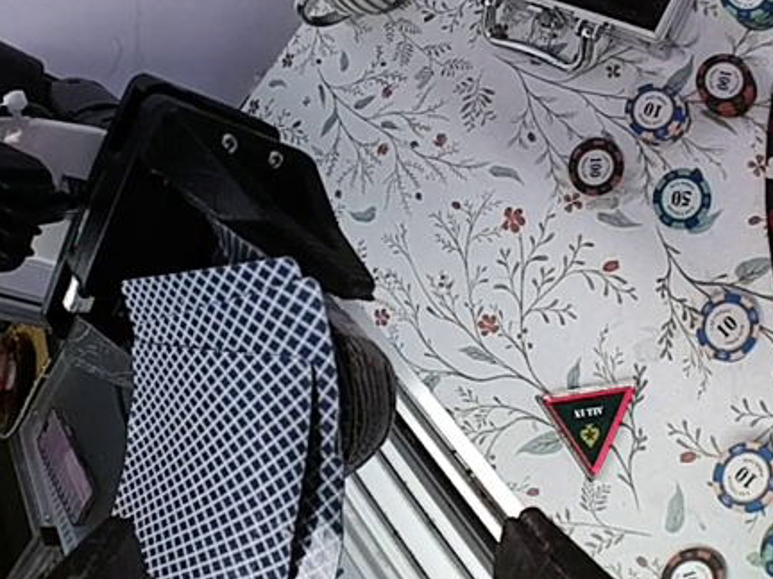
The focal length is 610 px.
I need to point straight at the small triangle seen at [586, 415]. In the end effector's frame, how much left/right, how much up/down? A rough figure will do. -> The gripper should go 7 in right and 6 in down.
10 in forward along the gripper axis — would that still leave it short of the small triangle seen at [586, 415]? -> No
